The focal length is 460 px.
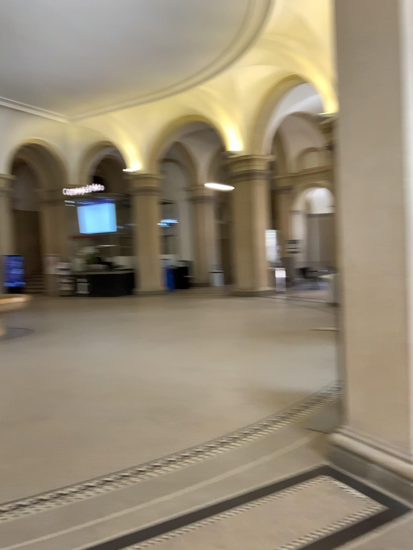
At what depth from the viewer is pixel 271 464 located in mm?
3230

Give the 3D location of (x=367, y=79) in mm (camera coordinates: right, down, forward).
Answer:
(999, -1208, 2859)

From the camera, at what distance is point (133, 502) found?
2.83 metres

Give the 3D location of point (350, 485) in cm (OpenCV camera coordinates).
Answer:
(90, 134, 290)

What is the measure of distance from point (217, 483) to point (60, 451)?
138cm

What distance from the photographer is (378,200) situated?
285cm

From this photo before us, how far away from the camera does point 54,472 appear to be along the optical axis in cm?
327

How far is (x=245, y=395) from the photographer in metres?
4.77

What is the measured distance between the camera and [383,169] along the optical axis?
281 cm

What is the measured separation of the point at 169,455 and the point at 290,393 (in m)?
1.74

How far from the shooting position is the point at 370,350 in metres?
2.98

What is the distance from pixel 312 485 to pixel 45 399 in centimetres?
310

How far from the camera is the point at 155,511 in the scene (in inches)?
107

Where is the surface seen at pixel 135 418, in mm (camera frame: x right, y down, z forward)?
(-667, 1352, 4262)

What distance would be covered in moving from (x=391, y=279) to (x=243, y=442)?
1.75m

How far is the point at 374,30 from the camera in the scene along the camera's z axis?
2.80m

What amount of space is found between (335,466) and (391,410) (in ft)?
2.06
